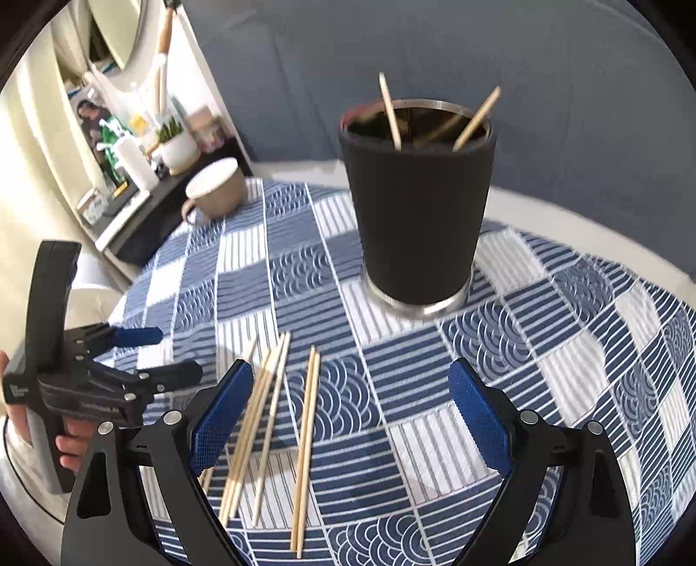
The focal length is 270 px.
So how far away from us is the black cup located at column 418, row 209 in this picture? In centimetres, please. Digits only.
15
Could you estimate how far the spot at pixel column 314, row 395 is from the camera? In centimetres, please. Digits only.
22
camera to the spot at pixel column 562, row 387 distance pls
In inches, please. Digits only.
7
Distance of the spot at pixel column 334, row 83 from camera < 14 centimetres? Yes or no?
No.
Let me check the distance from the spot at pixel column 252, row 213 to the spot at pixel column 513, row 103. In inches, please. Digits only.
16
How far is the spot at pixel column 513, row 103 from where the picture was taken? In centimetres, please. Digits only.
20
